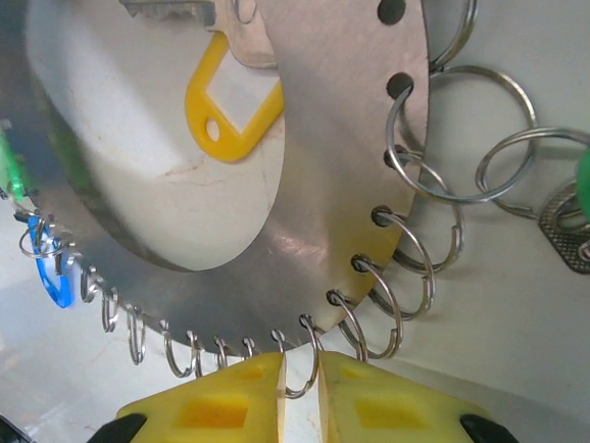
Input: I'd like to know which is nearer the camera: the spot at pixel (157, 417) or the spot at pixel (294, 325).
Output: the spot at pixel (157, 417)
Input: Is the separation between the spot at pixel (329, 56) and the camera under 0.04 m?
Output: no
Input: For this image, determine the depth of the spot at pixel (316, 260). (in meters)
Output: 0.086 m
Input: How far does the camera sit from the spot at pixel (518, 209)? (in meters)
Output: 0.066 m
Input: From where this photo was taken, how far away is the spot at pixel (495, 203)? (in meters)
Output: 0.068 m
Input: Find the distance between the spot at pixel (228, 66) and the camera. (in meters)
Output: 0.090 m
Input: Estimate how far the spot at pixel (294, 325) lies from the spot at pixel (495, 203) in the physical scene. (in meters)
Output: 0.053 m
